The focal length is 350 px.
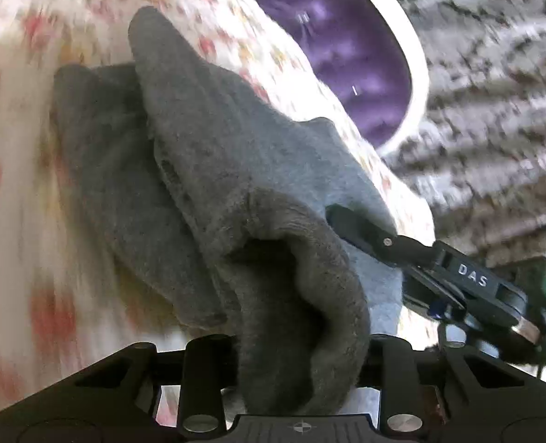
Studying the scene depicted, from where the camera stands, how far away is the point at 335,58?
0.52 m

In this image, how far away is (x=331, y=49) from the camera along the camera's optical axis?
50.8cm

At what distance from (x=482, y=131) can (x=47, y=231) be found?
834 mm

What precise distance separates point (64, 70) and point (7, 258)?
3.72 inches

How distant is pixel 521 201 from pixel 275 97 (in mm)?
777

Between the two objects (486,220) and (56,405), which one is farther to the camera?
(486,220)

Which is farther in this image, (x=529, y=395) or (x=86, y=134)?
(x=86, y=134)

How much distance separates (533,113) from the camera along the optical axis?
1.945ft

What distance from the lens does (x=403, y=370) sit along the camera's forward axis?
0.249ft

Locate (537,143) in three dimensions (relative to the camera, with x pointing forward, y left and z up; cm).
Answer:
(65.3, -64.6, 20.8)

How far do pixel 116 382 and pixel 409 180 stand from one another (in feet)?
2.93

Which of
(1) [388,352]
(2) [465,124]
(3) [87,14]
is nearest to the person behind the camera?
(1) [388,352]

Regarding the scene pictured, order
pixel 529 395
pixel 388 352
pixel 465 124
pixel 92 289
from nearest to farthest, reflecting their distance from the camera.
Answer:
pixel 529 395 → pixel 388 352 → pixel 92 289 → pixel 465 124

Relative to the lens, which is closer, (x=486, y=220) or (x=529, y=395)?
(x=529, y=395)

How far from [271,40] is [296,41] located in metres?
0.09

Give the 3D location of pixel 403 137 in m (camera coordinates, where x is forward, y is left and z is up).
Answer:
(0.732, -0.292, 0.195)

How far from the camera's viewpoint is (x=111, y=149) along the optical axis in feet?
0.43

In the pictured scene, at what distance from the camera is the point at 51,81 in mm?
136

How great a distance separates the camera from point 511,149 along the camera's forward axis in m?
0.70

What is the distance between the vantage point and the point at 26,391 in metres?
0.08

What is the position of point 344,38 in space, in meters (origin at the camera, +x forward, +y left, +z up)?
(0.494, -0.109, 0.298)

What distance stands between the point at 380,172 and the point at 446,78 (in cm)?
26.3

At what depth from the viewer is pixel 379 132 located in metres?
0.68
